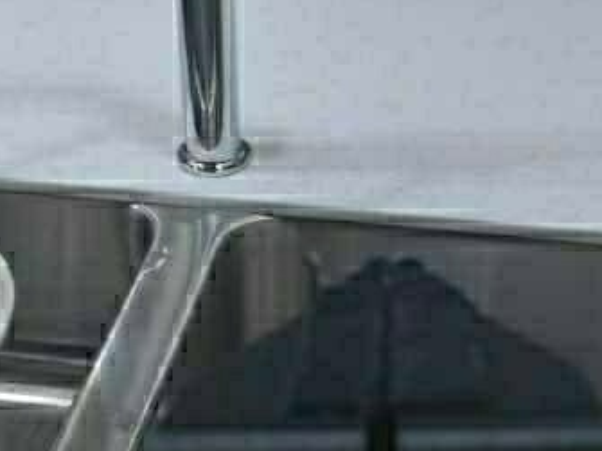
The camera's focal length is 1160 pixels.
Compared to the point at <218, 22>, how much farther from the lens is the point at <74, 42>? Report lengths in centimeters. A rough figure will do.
About 22 cm
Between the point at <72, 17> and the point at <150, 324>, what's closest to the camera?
The point at <150, 324>
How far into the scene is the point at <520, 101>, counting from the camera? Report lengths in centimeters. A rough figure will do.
About 83 cm
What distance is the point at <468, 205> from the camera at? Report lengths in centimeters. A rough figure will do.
About 73 cm
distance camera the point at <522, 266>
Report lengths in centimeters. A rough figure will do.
About 73 cm
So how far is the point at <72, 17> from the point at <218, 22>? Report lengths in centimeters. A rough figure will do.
About 29 cm
